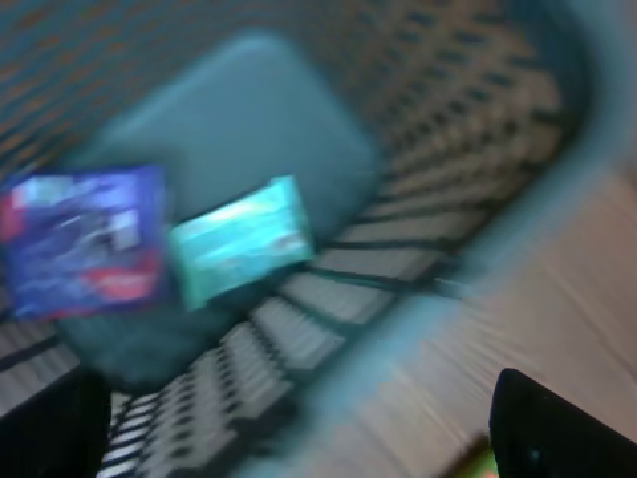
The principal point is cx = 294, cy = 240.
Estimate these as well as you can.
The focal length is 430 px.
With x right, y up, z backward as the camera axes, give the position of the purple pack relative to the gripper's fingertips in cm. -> (-17.5, 5.1, -26.0)
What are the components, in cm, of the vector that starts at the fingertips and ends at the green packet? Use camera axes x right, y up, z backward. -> (-4.4, 3.4, -31.9)
